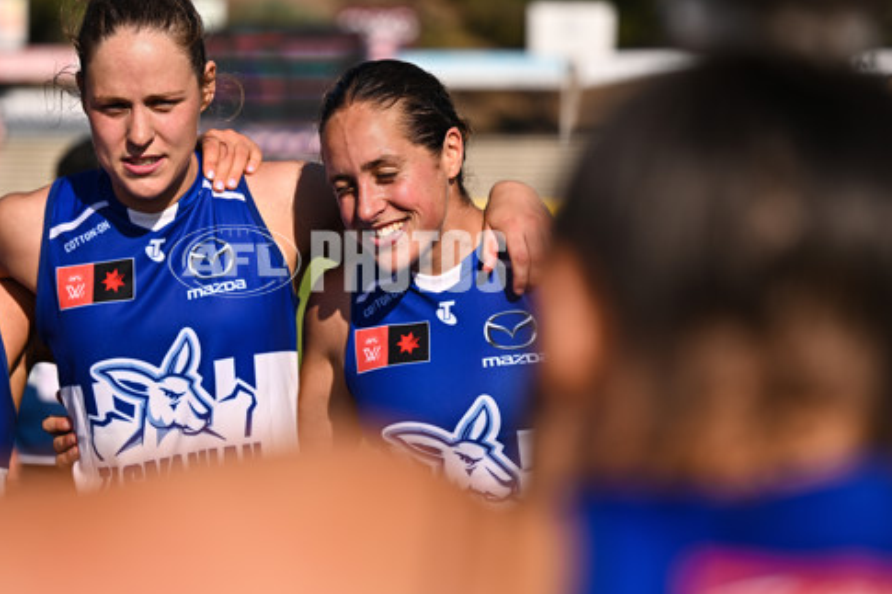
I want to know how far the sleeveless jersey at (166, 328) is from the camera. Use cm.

207 cm

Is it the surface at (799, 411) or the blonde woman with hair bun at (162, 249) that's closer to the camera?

the surface at (799, 411)

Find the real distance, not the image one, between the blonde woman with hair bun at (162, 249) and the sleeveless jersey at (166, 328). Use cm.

9 cm

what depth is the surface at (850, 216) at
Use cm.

113 cm

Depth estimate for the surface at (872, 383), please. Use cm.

115 cm

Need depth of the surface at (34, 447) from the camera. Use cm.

255 cm

